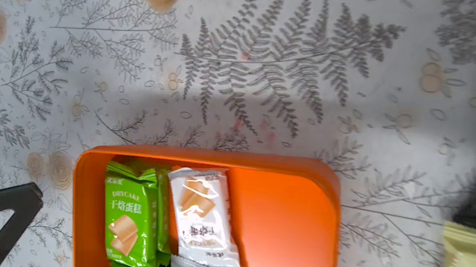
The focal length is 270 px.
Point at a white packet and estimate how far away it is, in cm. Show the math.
Pixel: (201, 189)
Opposite edges: (196, 170), (210, 266)
Size in pixels = √((210 - 196)² + (266 - 170)²) = 97 px
Real size ≈ 7.3 cm
Distance = focal length × real size / size in pixels = 270 × 7.3 / 97 = 20.3 cm
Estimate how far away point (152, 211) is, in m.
0.214
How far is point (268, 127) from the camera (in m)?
0.203
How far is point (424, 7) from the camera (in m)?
0.162
